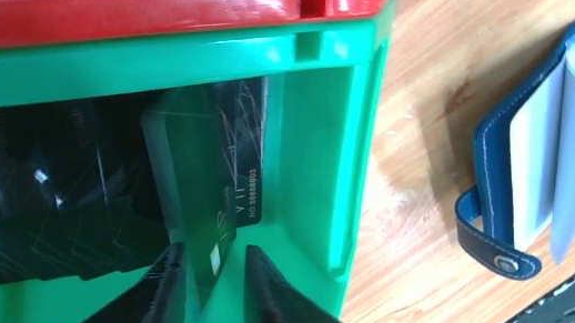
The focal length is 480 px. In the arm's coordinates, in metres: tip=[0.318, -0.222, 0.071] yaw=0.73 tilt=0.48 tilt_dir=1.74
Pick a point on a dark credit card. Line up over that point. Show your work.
Dark credit card: pixel (210, 171)
Where the gripper would land: (200, 223)
Error right in the picture ~ 0.005 m
Error up in the picture ~ 0.016 m
Picture right, in the arm's axes = (cos(yaw), sin(yaw)) = (cos(0.73), sin(0.73)) = (0.745, 0.667)
Picture up, in the arm's axes = (-sin(yaw), cos(yaw)) = (-0.667, 0.745)
Move = error right * picture right + error up * picture up = 0.005 * (0.745, 0.667) + 0.016 * (-0.667, 0.745) = (-0.007, 0.015) m
Goal = tip + move = (0.318, -0.222) + (-0.007, 0.015) = (0.311, -0.207) m
Distance to move = sqrt((-0.007)**2 + 0.015**2) = 0.017 m
Lined up to begin with (within 0.02 m)? 0.017 < 0.02, so yes
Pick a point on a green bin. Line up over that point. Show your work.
Green bin: pixel (73, 63)
Where the gripper would land: (200, 223)
Error right in the picture ~ -0.035 m
Error up in the picture ~ 0.064 m
Picture right, in the arm's axes = (cos(yaw), sin(yaw)) = (cos(0.73), sin(0.73)) = (0.745, 0.667)
Picture up, in the arm's axes = (-sin(yaw), cos(yaw)) = (-0.667, 0.745)
Move = error right * picture right + error up * picture up = -0.035 * (0.745, 0.667) + 0.064 * (-0.667, 0.745) = (-0.069, 0.024) m
Goal = tip + move = (0.318, -0.222) + (-0.069, 0.024) = (0.249, -0.198) m
Distance to move = sqrt((-0.069)**2 + 0.024**2) = 0.073 m
Lined up to begin with (within 0.02 m)? 0.073 >= 0.02, so no
